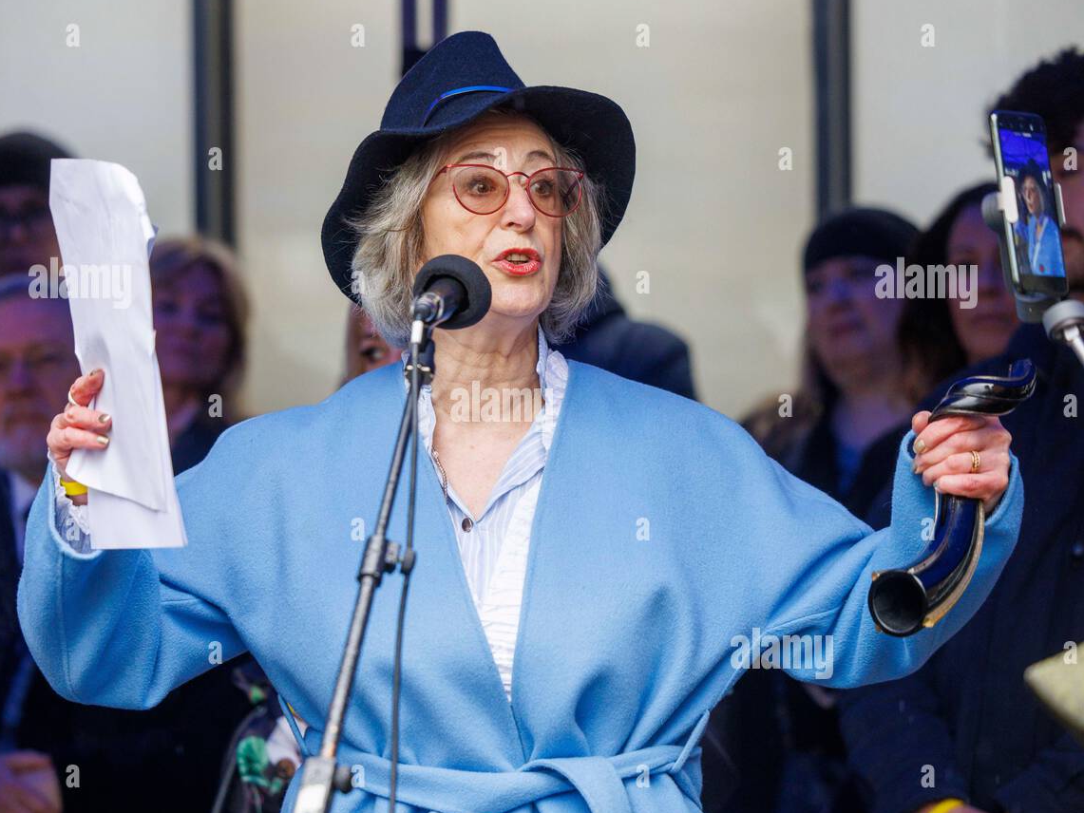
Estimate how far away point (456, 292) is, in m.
2.600
